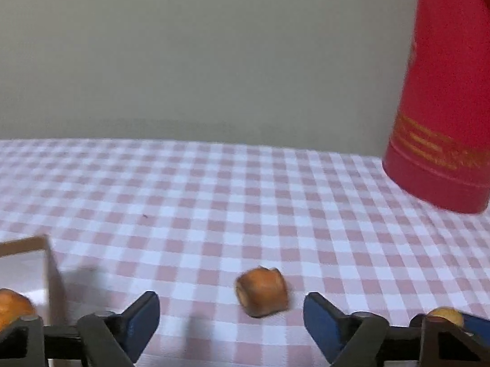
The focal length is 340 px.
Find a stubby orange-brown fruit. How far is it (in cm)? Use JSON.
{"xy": [262, 292], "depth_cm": 18.7}
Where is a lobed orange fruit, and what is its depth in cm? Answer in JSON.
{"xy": [5, 308], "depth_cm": 14.8}
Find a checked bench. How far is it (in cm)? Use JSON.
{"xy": [277, 194], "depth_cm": 31.8}
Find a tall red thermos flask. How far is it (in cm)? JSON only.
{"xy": [465, 73], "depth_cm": 24.4}
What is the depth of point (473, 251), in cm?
25.7
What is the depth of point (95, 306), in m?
0.197
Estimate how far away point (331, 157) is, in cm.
39.7
